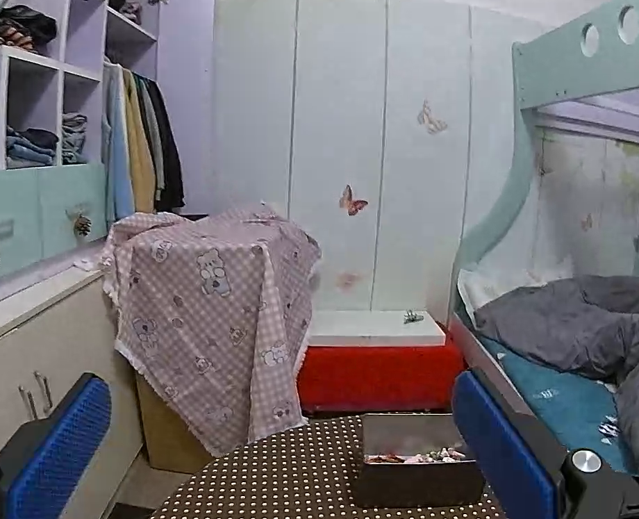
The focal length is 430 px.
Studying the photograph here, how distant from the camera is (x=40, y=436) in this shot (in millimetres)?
75

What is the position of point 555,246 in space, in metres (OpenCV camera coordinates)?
(1.180, -0.059, 1.915)

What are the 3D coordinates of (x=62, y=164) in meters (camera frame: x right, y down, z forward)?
(-0.731, -0.274, 1.051)

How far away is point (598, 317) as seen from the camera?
1314mm

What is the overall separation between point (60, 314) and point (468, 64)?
1859 mm

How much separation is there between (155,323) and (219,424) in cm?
36.4

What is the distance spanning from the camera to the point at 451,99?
5.820 ft

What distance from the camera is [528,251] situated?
191.8 cm

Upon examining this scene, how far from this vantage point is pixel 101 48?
1.14 metres

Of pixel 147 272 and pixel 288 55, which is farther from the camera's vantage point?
pixel 288 55

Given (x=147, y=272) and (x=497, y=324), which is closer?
(x=147, y=272)

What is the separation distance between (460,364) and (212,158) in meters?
1.37

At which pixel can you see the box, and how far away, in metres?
(418, 471), 0.391 metres

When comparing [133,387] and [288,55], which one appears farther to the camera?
[288,55]

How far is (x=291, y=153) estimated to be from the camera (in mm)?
1819

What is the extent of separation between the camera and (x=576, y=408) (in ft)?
3.44

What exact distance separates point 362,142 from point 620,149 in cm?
141.5

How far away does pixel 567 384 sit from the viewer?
1173 mm
